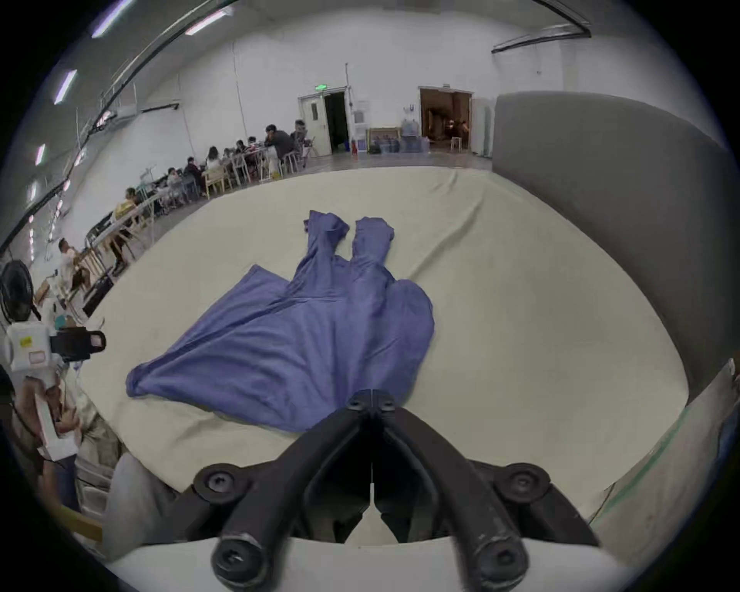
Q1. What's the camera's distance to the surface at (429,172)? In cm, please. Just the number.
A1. 103

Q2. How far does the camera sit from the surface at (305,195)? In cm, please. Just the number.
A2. 84

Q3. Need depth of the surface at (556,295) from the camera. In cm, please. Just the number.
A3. 32

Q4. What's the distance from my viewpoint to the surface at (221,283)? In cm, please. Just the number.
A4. 43

